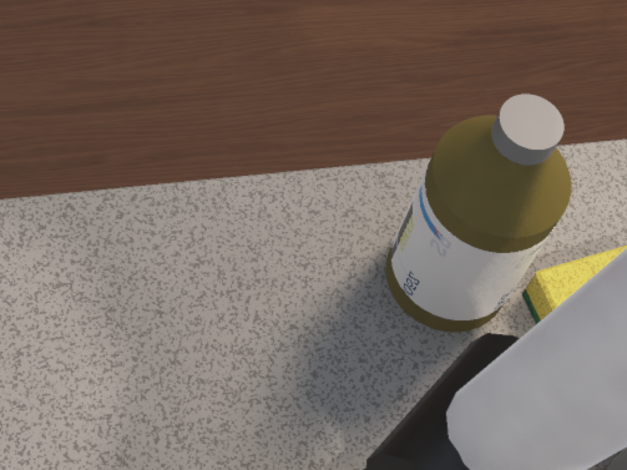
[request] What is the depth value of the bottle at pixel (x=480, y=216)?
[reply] 628 millimetres
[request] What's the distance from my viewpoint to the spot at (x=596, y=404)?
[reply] 400 millimetres
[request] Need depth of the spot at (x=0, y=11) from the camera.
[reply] 1753 millimetres
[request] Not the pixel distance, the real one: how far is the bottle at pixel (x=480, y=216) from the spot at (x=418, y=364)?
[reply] 115 millimetres
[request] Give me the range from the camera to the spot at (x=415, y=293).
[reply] 704 millimetres
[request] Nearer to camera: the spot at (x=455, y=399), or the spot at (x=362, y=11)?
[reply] the spot at (x=455, y=399)
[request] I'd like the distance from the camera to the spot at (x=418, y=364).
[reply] 710 millimetres
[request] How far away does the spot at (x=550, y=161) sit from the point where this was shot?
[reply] 625 millimetres
